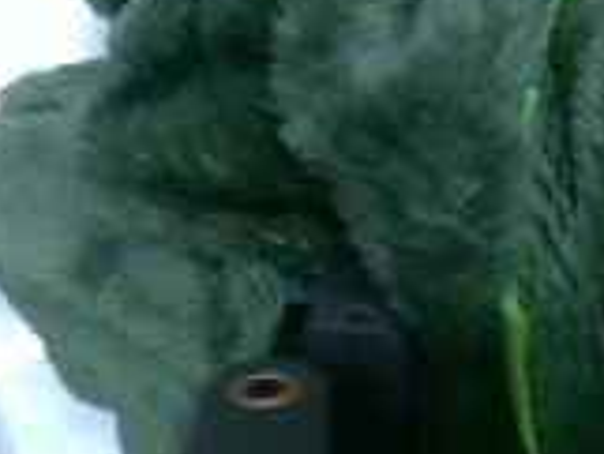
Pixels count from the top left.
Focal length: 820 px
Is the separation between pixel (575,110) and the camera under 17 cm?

yes

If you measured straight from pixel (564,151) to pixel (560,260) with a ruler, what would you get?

approx 11 mm

